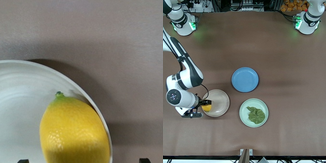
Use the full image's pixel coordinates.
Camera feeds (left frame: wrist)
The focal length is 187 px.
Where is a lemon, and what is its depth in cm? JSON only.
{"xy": [74, 141], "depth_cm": 15.7}
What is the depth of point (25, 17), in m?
0.194
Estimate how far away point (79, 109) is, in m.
0.169
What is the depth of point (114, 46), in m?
0.193
